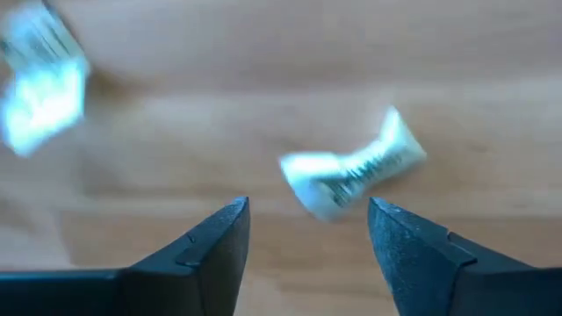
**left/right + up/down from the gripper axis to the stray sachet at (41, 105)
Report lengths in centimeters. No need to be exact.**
left: 11; up: 4

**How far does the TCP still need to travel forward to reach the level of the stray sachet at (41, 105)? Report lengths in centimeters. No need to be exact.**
2

